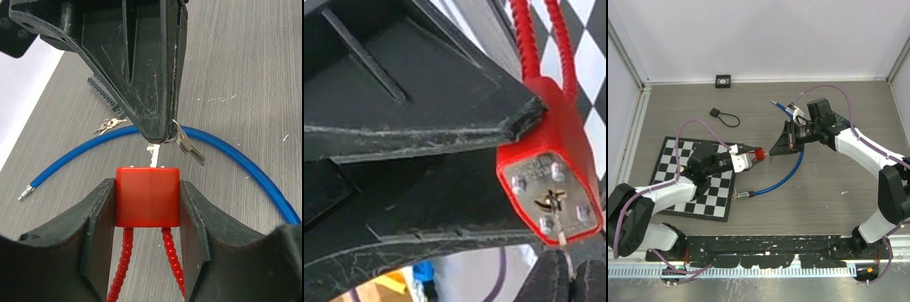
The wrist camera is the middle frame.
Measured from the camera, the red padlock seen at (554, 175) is 5.8 in away.
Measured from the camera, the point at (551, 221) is 6.3 in away.
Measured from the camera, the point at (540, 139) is 5.8 in away.
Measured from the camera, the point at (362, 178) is 9.0 in away.
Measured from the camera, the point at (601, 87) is 15.5 in away.
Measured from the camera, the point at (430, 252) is 7.8 in away.
